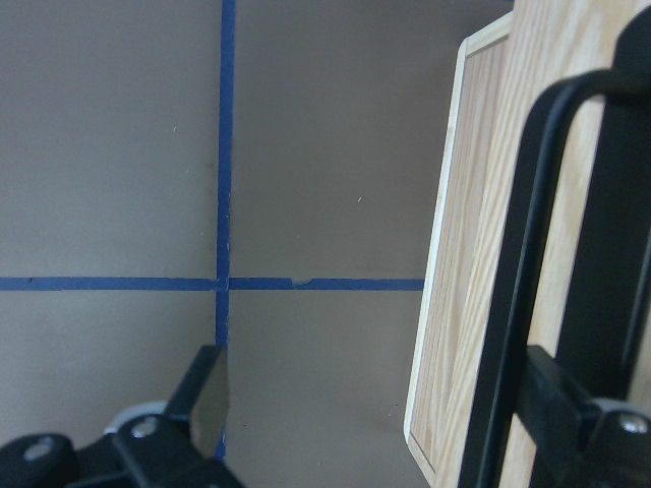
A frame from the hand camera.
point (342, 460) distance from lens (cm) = 41.0
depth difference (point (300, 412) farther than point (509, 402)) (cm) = 26.1
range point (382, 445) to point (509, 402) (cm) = 30.9
